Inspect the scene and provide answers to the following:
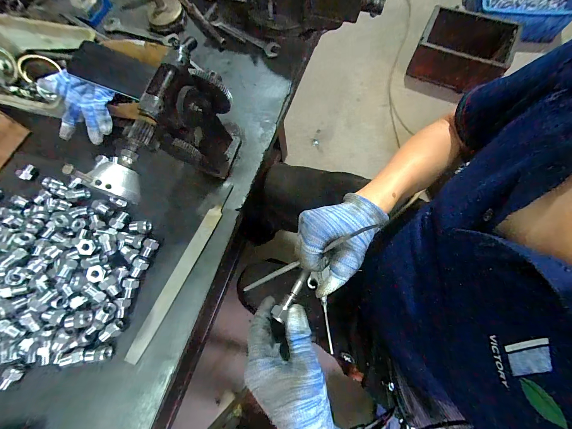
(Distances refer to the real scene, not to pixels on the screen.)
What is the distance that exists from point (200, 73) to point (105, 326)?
38.4 centimetres

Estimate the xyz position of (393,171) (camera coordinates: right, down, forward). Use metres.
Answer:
(0.142, -0.057, 0.328)

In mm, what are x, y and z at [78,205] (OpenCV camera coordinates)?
(-349, -15, 419)

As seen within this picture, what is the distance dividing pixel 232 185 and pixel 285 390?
312 mm

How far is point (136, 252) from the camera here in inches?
15.44

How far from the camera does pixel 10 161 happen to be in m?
0.449

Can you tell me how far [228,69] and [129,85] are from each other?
0.204 m

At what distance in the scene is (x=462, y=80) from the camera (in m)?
1.111

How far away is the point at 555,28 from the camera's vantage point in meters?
1.125

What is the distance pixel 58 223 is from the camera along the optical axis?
15.55 inches

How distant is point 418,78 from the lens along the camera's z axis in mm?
1138

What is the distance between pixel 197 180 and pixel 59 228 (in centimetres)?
22.4

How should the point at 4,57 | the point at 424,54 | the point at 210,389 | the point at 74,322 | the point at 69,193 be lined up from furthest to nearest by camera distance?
the point at 424,54
the point at 210,389
the point at 4,57
the point at 69,193
the point at 74,322

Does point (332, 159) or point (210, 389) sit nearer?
point (210, 389)

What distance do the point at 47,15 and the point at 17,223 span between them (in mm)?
488

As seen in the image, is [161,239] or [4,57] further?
[4,57]

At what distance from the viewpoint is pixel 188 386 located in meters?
0.831

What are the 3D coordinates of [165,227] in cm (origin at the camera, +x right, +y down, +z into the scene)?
(-20.1, 2.2, 41.5)

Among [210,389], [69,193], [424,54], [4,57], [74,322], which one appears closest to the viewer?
[74,322]

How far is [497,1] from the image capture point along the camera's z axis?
45.32 inches

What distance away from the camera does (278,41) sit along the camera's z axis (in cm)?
52.2

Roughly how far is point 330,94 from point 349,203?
3.431ft

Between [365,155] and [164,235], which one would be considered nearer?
[164,235]
